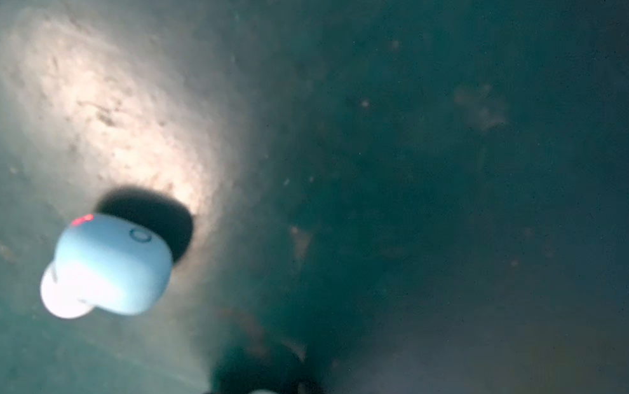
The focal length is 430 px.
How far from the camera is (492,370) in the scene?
9.5 centimetres

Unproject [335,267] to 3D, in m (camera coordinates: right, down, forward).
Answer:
(0.003, 0.013, 0.087)

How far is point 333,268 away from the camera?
0.087 meters

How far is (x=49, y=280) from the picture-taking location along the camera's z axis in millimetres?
78

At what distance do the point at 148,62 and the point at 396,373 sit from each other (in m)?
0.077

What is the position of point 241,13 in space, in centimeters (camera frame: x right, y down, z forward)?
(-1.3, -2.9, 7.1)

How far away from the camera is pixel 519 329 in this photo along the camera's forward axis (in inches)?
3.61

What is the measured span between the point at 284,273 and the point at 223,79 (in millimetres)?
38

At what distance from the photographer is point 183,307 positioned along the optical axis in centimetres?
9.1

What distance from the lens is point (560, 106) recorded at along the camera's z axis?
7.7 cm

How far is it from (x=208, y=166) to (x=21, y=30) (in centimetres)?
4.2

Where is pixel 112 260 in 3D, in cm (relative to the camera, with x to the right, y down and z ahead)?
(-3.6, 1.0, 7.2)

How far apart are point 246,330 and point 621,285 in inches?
2.80

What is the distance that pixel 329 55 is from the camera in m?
0.073

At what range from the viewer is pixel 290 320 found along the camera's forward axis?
0.092 m

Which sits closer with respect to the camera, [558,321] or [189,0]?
[189,0]

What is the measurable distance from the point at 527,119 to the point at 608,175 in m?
0.017

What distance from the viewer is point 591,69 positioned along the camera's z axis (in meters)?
0.075

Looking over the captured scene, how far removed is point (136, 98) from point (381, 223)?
51 millimetres
